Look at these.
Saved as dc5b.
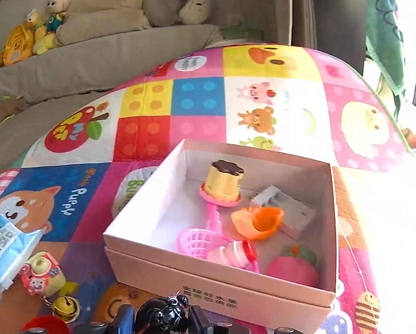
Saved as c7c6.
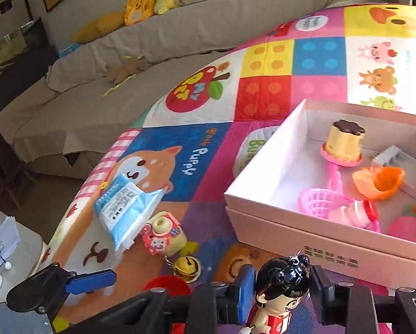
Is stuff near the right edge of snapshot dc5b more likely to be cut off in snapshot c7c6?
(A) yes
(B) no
(A) yes

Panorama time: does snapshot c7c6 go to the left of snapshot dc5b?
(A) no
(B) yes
(B) yes

